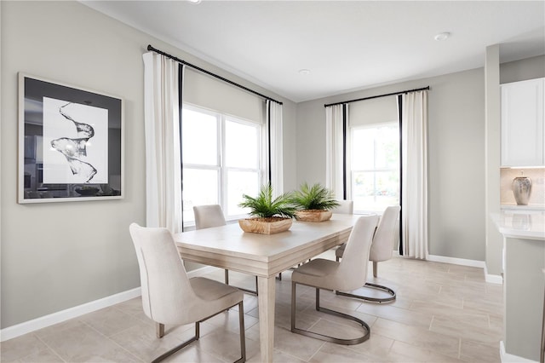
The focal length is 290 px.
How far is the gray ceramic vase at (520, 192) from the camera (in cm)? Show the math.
Opposite edges: (522, 176), (522, 205)
True size ≈ 36.4 cm
Apparent size = 205 - 176 = 29 px
Depth = focal length * true size / apparent size = 290 * 36.4 / 29 = 364.0 cm
